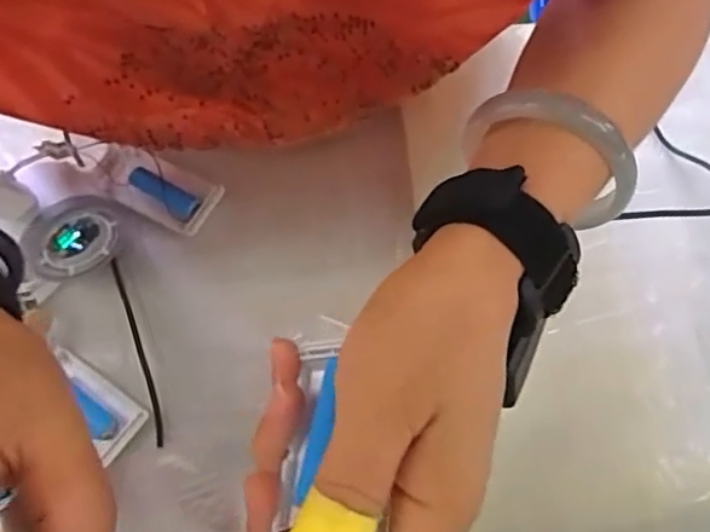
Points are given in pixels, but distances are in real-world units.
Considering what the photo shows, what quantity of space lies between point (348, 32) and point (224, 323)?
23.8 cm

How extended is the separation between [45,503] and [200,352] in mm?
242

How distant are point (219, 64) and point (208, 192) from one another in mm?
209

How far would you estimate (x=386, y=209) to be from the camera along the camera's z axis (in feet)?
1.51

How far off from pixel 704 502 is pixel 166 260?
0.36 meters

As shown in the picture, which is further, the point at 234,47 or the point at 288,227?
the point at 288,227

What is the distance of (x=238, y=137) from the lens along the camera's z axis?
31.2 cm

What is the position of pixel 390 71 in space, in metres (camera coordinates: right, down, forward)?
(0.015, -0.080, 0.282)

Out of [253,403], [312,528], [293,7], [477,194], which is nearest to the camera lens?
[312,528]

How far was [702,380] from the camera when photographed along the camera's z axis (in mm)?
382

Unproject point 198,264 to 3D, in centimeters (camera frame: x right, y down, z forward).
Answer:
(-9.8, -0.2, 47.8)

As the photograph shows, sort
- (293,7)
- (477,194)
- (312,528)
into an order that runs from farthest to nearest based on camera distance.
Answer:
(293,7)
(477,194)
(312,528)

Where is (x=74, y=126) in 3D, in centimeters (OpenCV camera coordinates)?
(-10.7, -5.5, 29.3)

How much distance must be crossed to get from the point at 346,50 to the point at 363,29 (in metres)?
0.01

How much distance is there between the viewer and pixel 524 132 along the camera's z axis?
0.872ft

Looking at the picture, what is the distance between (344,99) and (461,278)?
11.8 cm

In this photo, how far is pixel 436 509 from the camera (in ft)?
0.66

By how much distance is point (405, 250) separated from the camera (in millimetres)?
446

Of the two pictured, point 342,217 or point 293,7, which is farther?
point 342,217

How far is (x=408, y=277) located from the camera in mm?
225

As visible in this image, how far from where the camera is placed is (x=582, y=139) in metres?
0.25

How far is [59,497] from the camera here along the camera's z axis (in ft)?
0.71

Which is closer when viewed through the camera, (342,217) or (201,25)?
(201,25)
